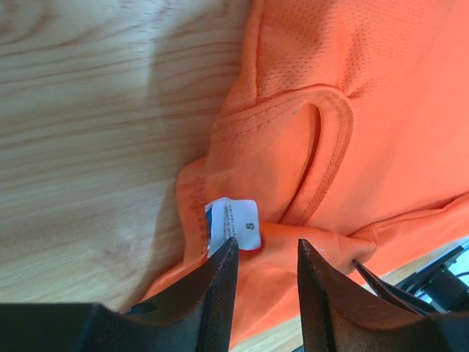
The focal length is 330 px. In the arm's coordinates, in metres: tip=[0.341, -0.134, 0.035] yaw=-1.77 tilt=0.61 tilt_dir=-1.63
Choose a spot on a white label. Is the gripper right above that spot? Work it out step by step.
White label: at (233, 218)
Spot straight below the gripper: (254, 233)
Offset right in the picture ≈ -0.007 m
Offset up in the picture ≈ 0.011 m
Picture right, in the arm's axes = (cos(yaw), sin(yaw)) = (cos(-1.77), sin(-1.77)) = (-0.198, -0.980)
Picture up, in the arm's axes = (-sin(yaw), cos(yaw)) = (0.980, -0.198)
Move = offset right × picture right + offset up × picture up = -0.007 × (-0.198, -0.980) + 0.011 × (0.980, -0.198) = (0.012, 0.005) m
Target = tip + move = (0.341, -0.134) + (0.012, 0.005) = (0.353, -0.129) m
Length of the move = √(0.012² + 0.005²) = 0.013 m
Lined up (within 0.02 m)? 0.013 < 0.02, so yes
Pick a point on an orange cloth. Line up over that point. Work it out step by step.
Orange cloth: at (373, 127)
Spot straight below the gripper: (254, 233)
Offset right in the picture ≈ 0.085 m
Offset up in the picture ≈ 0.022 m
Picture right, in the arm's axes = (cos(yaw), sin(yaw)) = (cos(-1.77), sin(-1.77)) = (-0.198, -0.980)
Picture up, in the arm's axes = (-sin(yaw), cos(yaw)) = (0.980, -0.198)
Move = offset right × picture right + offset up × picture up = 0.085 × (-0.198, -0.980) + 0.022 × (0.980, -0.198) = (0.005, -0.088) m
Target = tip + move = (0.341, -0.134) + (0.005, -0.088) = (0.346, -0.222) m
Length of the move = √(0.005² + (-0.088)²) = 0.088 m
Lined up before the move (within 0.02 m)? 0.088 ≥ 0.02, so no
